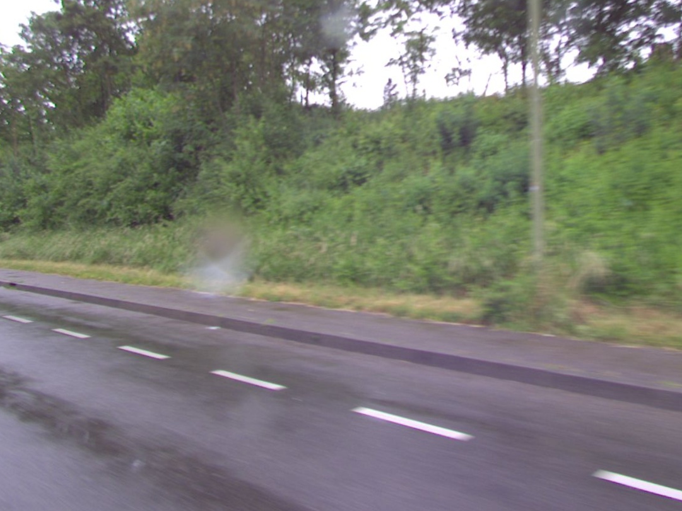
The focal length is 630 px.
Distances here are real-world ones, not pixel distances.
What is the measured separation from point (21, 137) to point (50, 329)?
27.0 meters

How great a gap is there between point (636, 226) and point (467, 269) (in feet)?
7.82

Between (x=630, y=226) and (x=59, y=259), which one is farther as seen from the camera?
(x=59, y=259)

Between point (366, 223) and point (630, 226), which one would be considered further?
point (366, 223)

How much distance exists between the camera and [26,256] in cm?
2192

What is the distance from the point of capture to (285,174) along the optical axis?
16.9m

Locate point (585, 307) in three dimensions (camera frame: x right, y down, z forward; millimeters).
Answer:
(2829, 589, 7090)

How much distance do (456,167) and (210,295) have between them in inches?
217

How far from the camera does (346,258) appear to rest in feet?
37.9

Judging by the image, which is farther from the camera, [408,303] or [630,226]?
[408,303]

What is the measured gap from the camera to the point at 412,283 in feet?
32.2

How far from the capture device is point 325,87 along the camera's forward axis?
2491cm

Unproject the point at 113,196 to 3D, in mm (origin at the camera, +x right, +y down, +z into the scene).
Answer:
(-6994, -1811, 20211)

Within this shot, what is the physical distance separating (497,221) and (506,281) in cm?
267

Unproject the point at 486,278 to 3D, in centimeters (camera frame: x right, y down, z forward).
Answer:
(211, 32, 899)

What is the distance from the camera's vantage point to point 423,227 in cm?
1123

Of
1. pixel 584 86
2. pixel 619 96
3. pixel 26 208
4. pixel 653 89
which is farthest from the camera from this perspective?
pixel 26 208

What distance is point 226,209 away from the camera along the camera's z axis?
16.1 meters

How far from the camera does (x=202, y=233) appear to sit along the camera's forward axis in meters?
15.6

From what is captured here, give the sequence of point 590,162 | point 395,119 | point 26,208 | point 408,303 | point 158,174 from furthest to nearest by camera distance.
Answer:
point 26,208 > point 158,174 > point 395,119 > point 590,162 > point 408,303

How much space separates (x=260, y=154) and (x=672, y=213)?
37.6ft

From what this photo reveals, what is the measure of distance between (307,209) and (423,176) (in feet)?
8.77

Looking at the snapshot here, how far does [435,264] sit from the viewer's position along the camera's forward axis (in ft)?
31.3
